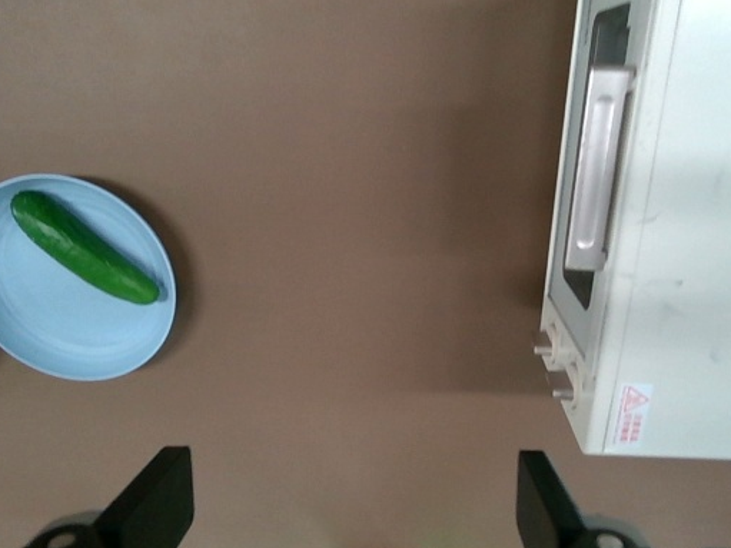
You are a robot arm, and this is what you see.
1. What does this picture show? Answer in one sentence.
A green cucumber lies on a light blue plate at the left, with a white toaster oven at the right and two black gripper fingers at the bottom edge.
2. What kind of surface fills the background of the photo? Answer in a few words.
A plain brown surface
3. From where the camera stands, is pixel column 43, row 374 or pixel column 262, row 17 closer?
Pixel column 262, row 17, it seems.
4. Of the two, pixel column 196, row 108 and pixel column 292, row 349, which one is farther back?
Pixel column 292, row 349.
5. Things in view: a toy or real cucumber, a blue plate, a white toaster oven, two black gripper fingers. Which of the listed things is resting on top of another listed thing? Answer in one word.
Cucumber
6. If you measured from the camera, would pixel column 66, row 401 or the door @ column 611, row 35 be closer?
The nearer one is the door @ column 611, row 35.
